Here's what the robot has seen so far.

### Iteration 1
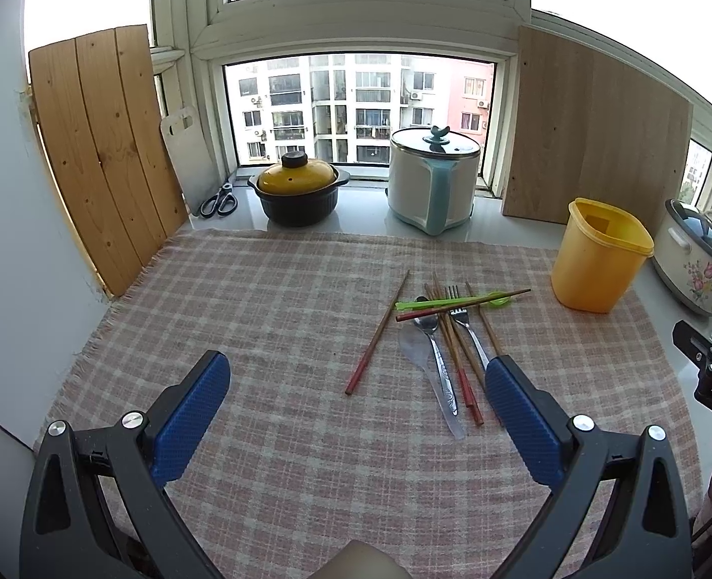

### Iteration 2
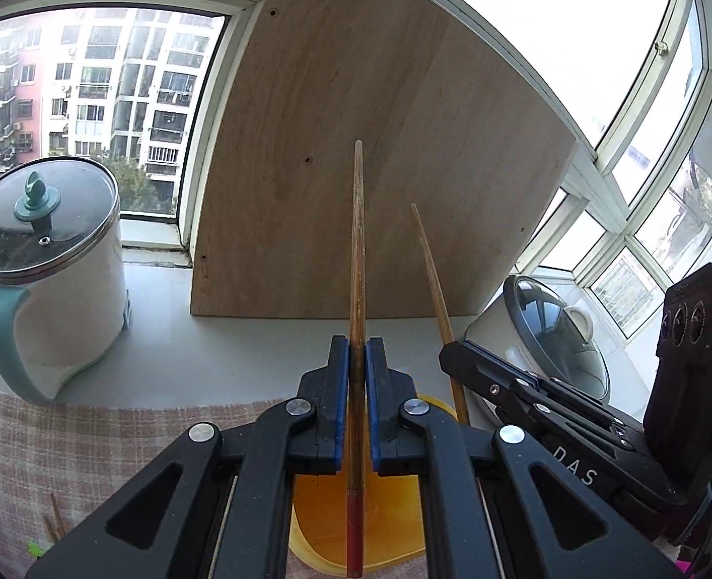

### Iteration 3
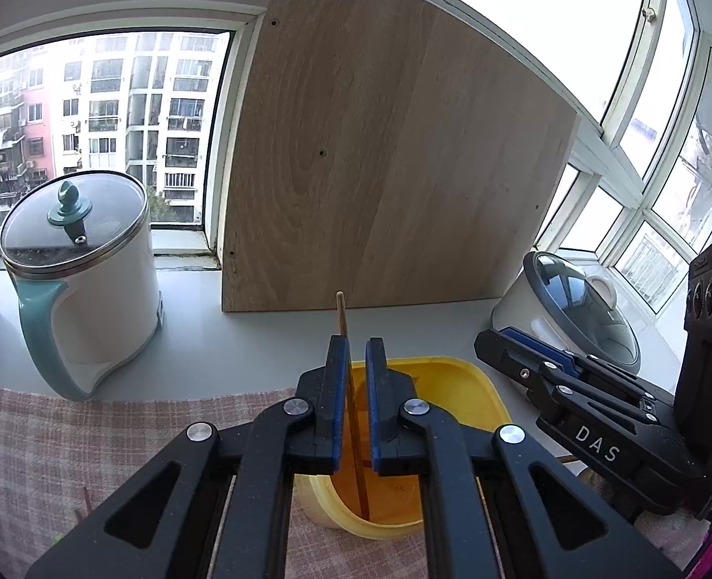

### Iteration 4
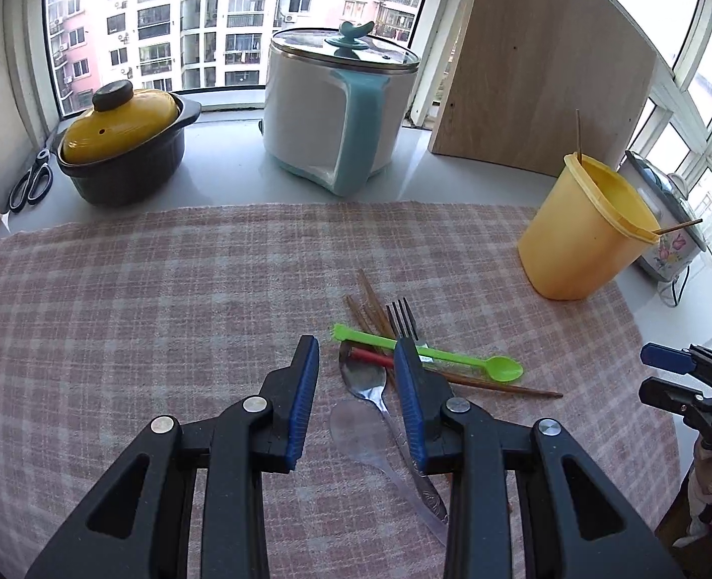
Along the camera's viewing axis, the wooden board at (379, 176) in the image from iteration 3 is 333 mm out.
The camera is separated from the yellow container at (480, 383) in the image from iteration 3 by 218 mm.
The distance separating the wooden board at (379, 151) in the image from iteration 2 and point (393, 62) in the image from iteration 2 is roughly 94 mm.
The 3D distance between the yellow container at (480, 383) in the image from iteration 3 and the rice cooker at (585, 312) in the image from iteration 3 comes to 298 mm.
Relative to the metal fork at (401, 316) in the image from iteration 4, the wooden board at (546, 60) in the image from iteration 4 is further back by 54 mm.
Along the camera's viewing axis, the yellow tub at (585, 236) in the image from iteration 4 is 232 mm out.
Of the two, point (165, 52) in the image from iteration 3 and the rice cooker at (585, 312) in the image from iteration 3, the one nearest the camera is point (165, 52) in the image from iteration 3.
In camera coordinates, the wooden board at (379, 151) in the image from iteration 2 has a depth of 292 mm.
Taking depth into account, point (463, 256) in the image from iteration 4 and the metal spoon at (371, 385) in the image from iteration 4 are 175 mm apart.
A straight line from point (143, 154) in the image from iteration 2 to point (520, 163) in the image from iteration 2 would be 521 mm long.
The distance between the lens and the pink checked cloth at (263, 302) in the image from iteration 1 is 424 mm.
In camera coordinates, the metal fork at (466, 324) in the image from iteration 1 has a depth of 386 mm.
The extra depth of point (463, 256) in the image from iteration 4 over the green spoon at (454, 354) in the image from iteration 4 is 76 mm.
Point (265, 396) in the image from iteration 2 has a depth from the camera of 309 mm.
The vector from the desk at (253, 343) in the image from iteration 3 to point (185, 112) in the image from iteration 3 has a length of 300 mm.
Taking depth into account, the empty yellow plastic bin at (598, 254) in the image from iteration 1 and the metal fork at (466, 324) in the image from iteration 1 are 207 mm apart.
